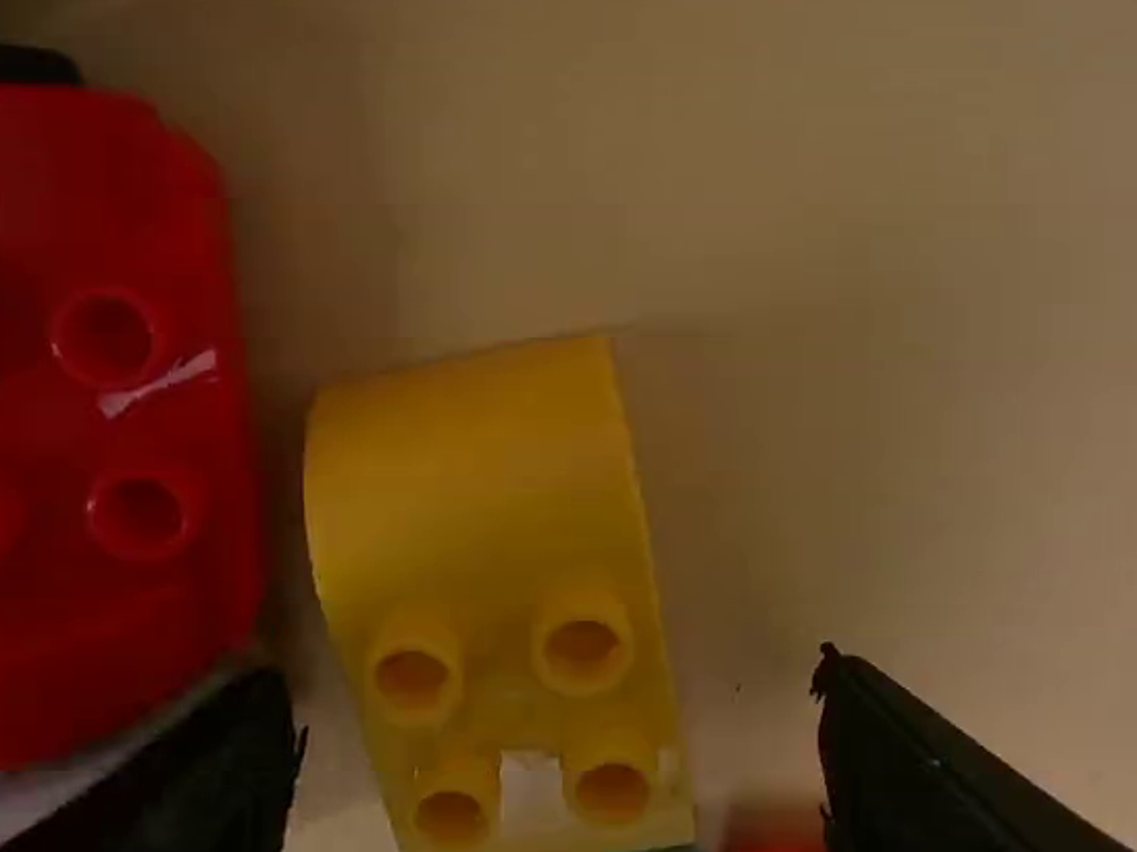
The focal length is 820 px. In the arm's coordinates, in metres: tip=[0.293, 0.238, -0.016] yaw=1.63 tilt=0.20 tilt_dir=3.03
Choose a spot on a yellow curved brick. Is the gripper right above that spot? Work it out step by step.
Yellow curved brick: at (498, 532)
Spot straight below the gripper: (559, 707)
Offset right in the image ≈ -0.005 m
Offset up in the image ≈ 0.026 m
Image right, in the arm's axes = (cos(yaw), sin(yaw)) = (cos(1.63), sin(1.63)) = (-0.059, 0.998)
Image up, in the arm's axes = (-sin(yaw), cos(yaw)) = (-0.998, -0.059)
Move = offset right * image right + offset up * image up = -0.005 * (-0.059, 0.998) + 0.026 * (-0.998, -0.059) = (-0.026, -0.007) m
Goal = tip + move = (0.293, 0.238) + (-0.026, -0.007) = (0.267, 0.231) m
Length of the move = sqrt((-0.026)^2 + (-0.007)^2) = 0.027 m
Lined up (within 0.02 m)? 0.027 >= 0.02, so no
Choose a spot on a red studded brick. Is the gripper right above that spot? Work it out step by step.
Red studded brick: at (40, 384)
Spot straight below the gripper: (559, 707)
Offset right in the image ≈ -0.042 m
Offset up in the image ≈ 0.044 m
Image right, in the arm's axes = (cos(yaw), sin(yaw)) = (cos(1.63), sin(1.63)) = (-0.059, 0.998)
Image up, in the arm's axes = (-sin(yaw), cos(yaw)) = (-0.998, -0.059)
Move = offset right * image right + offset up * image up = -0.042 * (-0.059, 0.998) + 0.044 * (-0.998, -0.059) = (-0.041, -0.045) m
Goal = tip + move = (0.293, 0.238) + (-0.041, -0.045) = (0.252, 0.193) m
Length of the move = sqrt((-0.041)^2 + (-0.045)^2) = 0.061 m
Lined up (within 0.02 m)? 0.061 >= 0.02, so no
